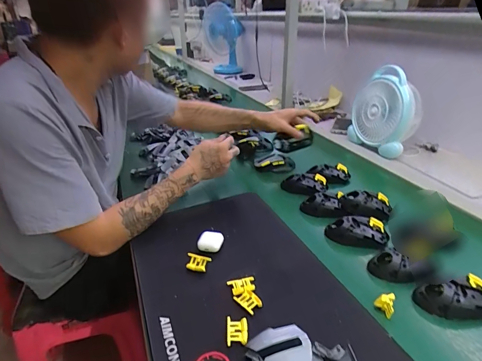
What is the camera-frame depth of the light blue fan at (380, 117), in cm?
105.9
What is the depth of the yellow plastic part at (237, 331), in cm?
45.7
